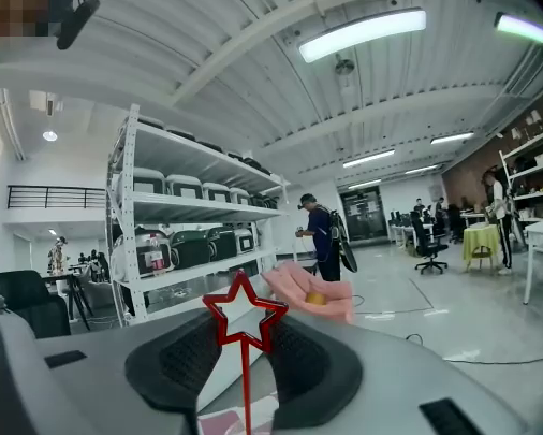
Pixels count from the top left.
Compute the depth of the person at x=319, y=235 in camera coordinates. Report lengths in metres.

Depth: 2.18 m.

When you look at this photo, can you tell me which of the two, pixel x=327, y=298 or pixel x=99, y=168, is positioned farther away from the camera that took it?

The farther one is pixel x=99, y=168.

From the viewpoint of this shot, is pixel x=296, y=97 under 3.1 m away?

yes

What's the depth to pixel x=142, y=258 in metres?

Looks like 0.67 m.

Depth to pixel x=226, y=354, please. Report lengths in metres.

Pixel x=226, y=354 sits about 1.08 m away.

